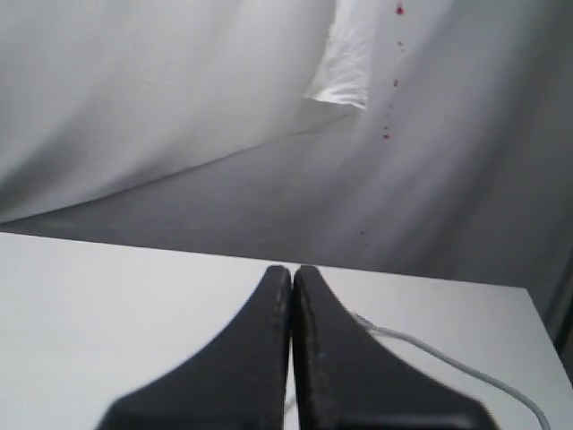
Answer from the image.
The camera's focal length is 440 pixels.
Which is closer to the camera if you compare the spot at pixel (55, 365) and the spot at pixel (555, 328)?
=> The spot at pixel (55, 365)
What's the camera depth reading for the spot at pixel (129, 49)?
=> 865 mm
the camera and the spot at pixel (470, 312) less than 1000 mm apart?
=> Yes
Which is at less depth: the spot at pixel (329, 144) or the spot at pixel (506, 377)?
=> The spot at pixel (506, 377)
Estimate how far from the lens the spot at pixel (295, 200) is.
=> 1019 mm
